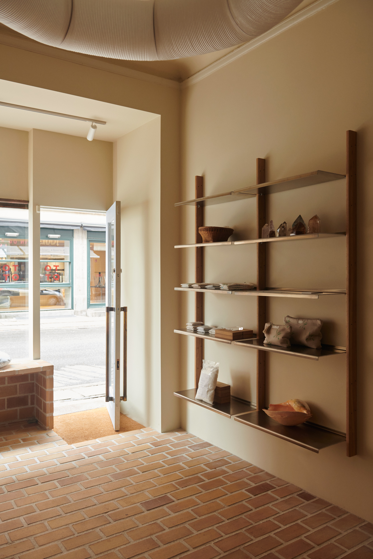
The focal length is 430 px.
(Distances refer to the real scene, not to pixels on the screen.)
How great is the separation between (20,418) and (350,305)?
10.7 feet

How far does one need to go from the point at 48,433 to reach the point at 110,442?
614 mm

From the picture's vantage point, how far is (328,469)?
2.58 m

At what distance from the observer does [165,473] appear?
3006 mm

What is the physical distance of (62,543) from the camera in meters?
2.23

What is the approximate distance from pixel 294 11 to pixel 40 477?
3524 mm

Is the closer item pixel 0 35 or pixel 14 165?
pixel 0 35

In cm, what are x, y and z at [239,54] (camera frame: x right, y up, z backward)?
(40, 170, -321)

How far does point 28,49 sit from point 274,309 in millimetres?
2612

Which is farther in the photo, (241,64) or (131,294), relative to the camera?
(131,294)

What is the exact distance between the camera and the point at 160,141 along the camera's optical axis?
3.79 meters

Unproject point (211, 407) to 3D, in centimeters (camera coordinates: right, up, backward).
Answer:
(18, -93, -310)

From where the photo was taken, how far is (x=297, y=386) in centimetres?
277

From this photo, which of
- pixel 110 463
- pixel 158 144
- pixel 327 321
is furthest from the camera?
pixel 158 144

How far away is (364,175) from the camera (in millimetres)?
2357

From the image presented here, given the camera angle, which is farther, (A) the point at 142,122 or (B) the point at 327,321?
(A) the point at 142,122

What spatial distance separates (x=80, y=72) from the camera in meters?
3.37

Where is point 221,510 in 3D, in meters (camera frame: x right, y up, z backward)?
(0.21, -1.38, -2.53)

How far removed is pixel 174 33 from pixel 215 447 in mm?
2923

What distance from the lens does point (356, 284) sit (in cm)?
239

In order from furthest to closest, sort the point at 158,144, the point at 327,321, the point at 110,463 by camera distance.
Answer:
the point at 158,144 > the point at 110,463 > the point at 327,321

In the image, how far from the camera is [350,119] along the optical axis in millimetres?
2438

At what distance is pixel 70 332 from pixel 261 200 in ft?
22.9
